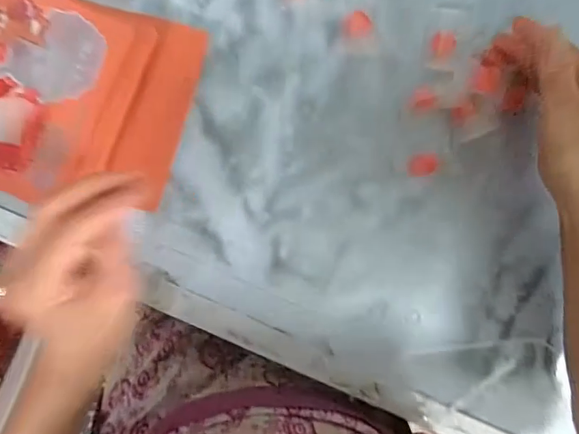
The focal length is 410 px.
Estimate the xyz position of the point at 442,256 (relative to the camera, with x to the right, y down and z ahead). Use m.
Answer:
(0.135, 0.034, 0.371)

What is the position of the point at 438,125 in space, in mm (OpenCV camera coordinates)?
(129, -80, 361)

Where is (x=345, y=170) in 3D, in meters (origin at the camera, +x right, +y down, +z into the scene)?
(0.049, -0.041, 0.362)

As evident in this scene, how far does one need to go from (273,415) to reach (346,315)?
104 millimetres

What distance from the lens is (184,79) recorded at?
33.8 cm

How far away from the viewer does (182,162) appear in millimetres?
344

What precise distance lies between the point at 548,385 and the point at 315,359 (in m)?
0.21

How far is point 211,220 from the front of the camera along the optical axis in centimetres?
35.3

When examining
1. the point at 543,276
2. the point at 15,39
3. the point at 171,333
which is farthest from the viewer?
the point at 171,333

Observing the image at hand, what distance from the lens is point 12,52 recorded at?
0.31 meters

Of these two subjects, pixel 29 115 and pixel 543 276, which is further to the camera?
pixel 543 276

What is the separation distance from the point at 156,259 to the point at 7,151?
141 mm

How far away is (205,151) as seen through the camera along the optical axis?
35.0 cm

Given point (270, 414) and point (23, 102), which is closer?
point (23, 102)

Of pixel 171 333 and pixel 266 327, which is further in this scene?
pixel 171 333

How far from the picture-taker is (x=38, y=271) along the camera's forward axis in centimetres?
21.1

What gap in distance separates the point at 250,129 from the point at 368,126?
4.06 inches

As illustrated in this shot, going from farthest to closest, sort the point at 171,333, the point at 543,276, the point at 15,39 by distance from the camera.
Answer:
the point at 171,333 > the point at 543,276 > the point at 15,39

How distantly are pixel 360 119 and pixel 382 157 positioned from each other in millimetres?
39

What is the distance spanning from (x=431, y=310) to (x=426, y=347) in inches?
1.28

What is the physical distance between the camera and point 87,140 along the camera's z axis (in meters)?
0.32

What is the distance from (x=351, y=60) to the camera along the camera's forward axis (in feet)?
1.18

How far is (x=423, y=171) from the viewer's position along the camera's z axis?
0.37 meters
